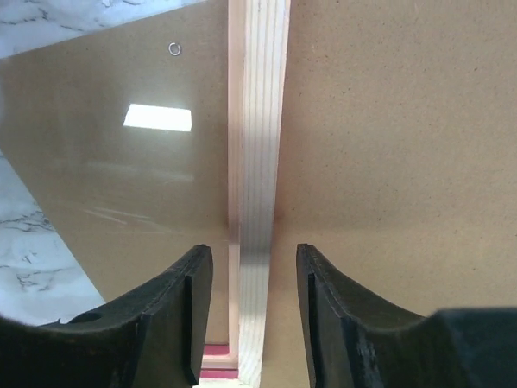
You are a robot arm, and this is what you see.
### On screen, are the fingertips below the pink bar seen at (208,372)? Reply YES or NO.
NO

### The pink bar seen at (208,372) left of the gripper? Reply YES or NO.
YES

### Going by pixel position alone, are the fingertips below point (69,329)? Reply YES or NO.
NO

